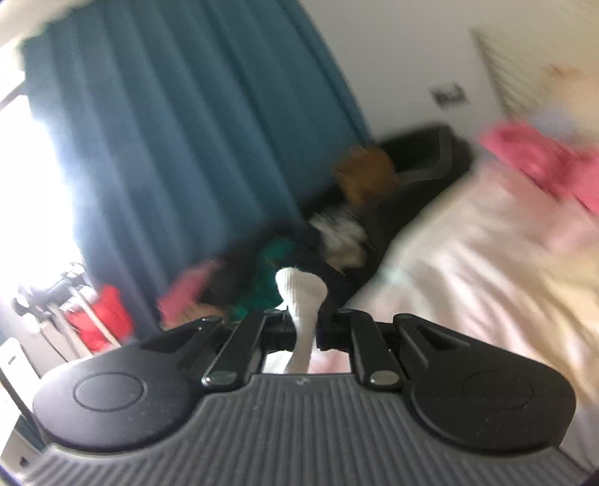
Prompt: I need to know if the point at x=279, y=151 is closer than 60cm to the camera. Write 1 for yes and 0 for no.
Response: 0

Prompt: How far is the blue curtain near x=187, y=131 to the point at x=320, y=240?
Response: 84.3cm

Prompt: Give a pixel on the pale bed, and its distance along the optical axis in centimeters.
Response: x=487, y=262, 36.4cm

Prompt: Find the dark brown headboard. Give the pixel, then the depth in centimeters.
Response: not in the image

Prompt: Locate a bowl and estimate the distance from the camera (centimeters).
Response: can't see any bowl

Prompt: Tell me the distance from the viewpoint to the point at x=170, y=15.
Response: 108.0cm

